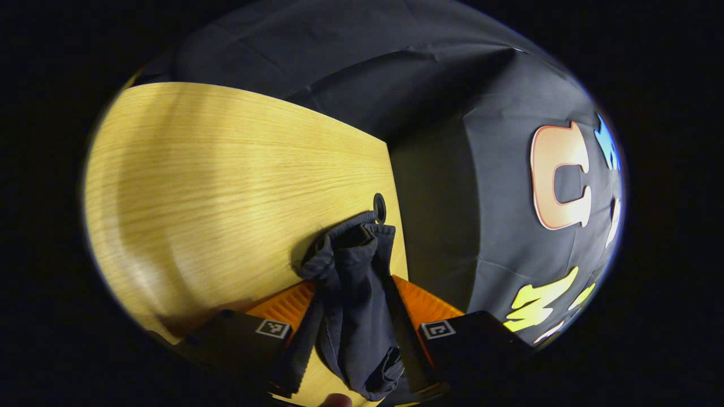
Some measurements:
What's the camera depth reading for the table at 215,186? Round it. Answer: 8 cm or so.
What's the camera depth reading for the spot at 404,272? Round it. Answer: 39 cm or so.
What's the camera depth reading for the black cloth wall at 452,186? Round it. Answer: 32 cm or so.
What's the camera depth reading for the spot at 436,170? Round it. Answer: 33 cm or so.
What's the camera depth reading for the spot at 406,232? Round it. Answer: 40 cm or so.
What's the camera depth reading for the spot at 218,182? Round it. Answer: 9 cm or so.
